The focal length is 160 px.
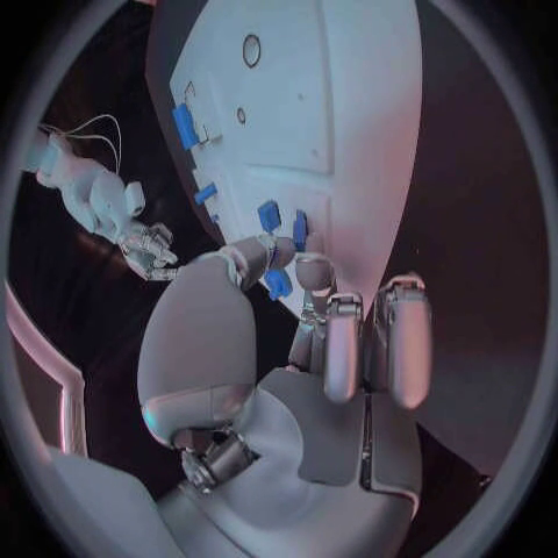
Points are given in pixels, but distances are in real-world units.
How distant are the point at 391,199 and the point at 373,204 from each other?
0.040 feet

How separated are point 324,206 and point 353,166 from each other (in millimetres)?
37

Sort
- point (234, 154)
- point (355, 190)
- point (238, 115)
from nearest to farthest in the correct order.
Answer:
point (355, 190)
point (238, 115)
point (234, 154)

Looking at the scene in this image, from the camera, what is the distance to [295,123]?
90mm

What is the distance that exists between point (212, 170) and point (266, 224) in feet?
0.534

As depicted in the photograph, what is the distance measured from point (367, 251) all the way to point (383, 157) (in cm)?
5.7

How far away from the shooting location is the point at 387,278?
0.349 ft

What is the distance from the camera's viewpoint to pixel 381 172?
0.240 ft

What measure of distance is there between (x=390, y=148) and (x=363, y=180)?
0.080 ft

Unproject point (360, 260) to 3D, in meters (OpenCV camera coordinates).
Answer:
(0.064, -0.012, 0.118)

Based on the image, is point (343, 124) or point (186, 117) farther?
point (186, 117)

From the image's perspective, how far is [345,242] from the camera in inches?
4.74

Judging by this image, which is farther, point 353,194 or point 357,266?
point 357,266

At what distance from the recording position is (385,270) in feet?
0.343

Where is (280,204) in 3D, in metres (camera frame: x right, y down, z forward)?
(0.000, -0.061, 0.152)

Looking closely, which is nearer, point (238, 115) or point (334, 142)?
point (334, 142)

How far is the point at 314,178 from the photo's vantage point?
10.9cm

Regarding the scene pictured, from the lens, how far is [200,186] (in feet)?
0.979

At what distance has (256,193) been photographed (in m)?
0.173

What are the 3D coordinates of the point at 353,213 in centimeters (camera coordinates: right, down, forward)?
(5.2, -3.8, 10.2)

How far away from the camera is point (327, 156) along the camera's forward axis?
90mm

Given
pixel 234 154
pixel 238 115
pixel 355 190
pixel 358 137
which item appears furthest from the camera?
pixel 234 154

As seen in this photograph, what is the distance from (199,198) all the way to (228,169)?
0.237ft
